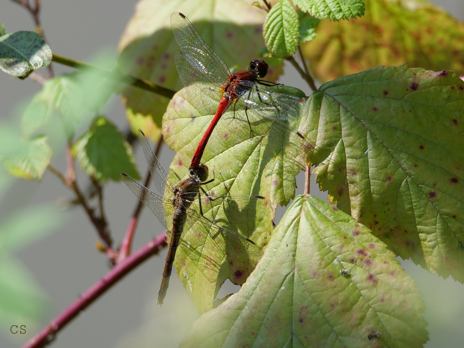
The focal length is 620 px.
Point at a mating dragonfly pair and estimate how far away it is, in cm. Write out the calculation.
Location: (190, 190)
Edge pixels: (160, 302), (225, 65)
Span in the image = sqrt((225 - 160)**2 + (302 - 65)**2) = 246 px
Physical span ~ 6.4 cm
Depth = focal length * physical span / span in the image = 620 * 6.4 / 246 = 16.1 cm
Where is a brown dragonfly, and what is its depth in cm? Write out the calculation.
Location: (192, 212)
Edge pixels: (121, 173), (261, 251)
Span in the image = sqrt((261 - 121)**2 + (251 - 173)**2) = 160 px
Physical span ~ 4.0 cm
Depth = focal length * physical span / span in the image = 620 * 4.0 / 160 = 15.5 cm
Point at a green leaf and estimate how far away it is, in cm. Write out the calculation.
Location: (231, 177)
Edge pixels: (209, 308), (242, 111)
Span in the image = sqrt((242 - 209)**2 + (308 - 111)**2) = 200 px
Physical span ~ 4.8 cm
Depth = focal length * physical span / span in the image = 620 * 4.8 / 200 = 14.9 cm
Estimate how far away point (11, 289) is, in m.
0.194
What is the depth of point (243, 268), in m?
0.147
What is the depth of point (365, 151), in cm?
14.1
